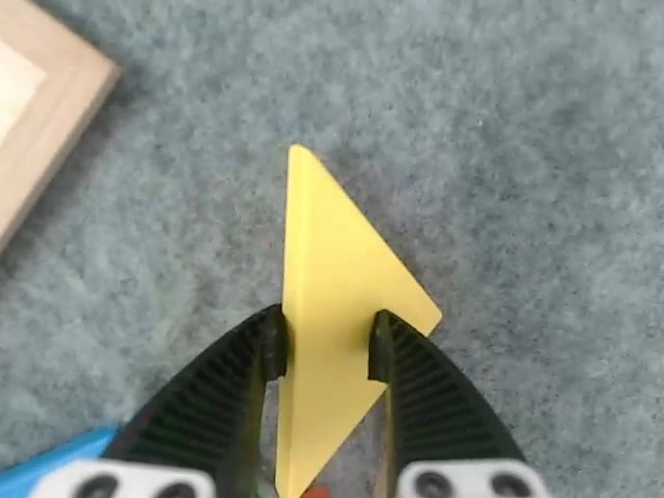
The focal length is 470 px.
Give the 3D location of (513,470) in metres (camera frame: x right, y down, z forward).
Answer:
(0.029, 0.035, 0.075)

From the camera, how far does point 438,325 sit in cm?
13.4

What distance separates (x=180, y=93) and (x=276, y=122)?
0.022m

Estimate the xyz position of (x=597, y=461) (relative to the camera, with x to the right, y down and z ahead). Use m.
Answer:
(0.091, 0.073, 0.160)

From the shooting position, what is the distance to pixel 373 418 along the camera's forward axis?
13.8 centimetres

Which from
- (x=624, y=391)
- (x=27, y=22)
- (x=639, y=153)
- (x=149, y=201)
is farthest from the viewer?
(x=624, y=391)

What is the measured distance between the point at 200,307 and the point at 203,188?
0.030 m

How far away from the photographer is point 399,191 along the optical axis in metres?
0.122

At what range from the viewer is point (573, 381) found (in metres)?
0.149

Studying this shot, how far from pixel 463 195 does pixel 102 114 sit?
90 mm

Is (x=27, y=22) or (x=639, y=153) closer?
(x=27, y=22)

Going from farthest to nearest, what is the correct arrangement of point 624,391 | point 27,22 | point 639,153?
point 624,391
point 639,153
point 27,22

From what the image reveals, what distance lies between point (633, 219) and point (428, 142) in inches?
2.71

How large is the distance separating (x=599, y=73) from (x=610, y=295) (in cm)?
6.5

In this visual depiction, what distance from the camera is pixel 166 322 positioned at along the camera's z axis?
12.0 centimetres

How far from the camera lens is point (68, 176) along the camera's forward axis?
0.108 meters

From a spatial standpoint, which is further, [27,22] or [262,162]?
[262,162]

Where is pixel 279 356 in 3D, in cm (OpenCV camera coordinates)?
(-1.2, 2.5, 10.9)

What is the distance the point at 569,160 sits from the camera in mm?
129

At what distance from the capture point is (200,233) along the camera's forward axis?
116mm

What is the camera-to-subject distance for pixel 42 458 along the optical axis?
116 mm

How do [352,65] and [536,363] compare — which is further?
[536,363]

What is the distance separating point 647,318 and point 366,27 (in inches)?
4.89
